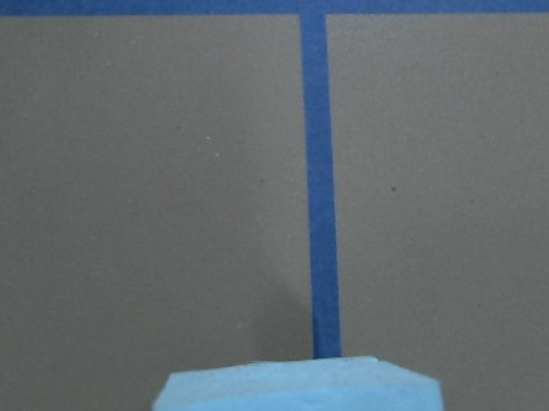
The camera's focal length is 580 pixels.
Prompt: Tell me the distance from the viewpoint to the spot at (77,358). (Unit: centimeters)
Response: Depth: 19.5 centimeters.

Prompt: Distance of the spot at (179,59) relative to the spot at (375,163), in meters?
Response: They're about 0.081 meters apart.

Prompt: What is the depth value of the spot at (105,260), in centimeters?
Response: Its depth is about 20.0 centimeters.

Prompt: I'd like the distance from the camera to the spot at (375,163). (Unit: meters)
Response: The spot at (375,163) sits about 0.216 meters away.

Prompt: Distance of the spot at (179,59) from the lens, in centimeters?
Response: Roughly 21.1 centimeters.

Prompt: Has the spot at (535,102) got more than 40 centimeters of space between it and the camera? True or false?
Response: False.

